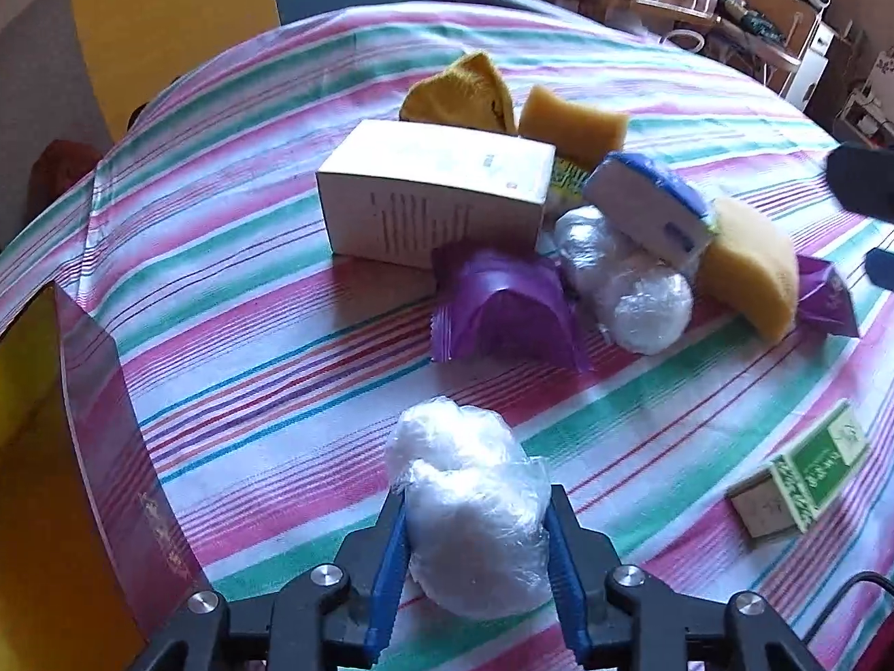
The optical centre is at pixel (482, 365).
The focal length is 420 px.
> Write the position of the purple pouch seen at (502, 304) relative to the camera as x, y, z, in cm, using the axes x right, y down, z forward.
0.9, -2.9, 14.8
